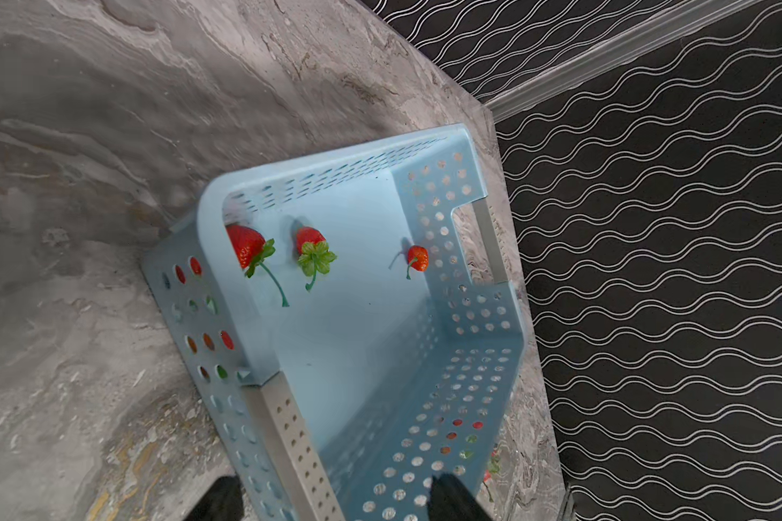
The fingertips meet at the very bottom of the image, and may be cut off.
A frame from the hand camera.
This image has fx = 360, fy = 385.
The small red strawberry at [417, 258] — how far ahead of the fingertips along the approach axis in millimetres? -> About 287mm.
Is the tool tip left of the blue basket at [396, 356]? (yes/no) -> yes
What lateral offset separates the small red strawberry at [417, 258] from the gripper's fingertips in millimetres? -> 80mm right to line up with the small red strawberry at [417, 258].
Give the along-axis distance from the fingertip plane to the blue basket. Report lengths in millimetres. -> 209mm or so.
